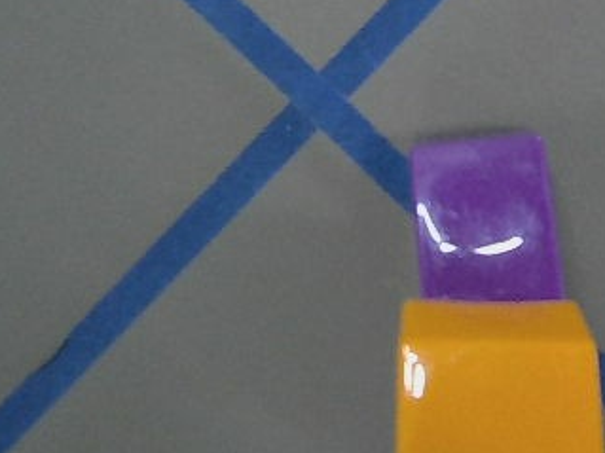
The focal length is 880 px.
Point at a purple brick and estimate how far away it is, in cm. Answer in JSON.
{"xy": [486, 218], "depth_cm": 19.5}
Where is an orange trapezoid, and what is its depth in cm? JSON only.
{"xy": [497, 429], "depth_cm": 14.1}
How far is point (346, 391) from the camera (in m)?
0.22
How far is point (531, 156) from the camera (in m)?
0.20
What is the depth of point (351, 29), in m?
0.22
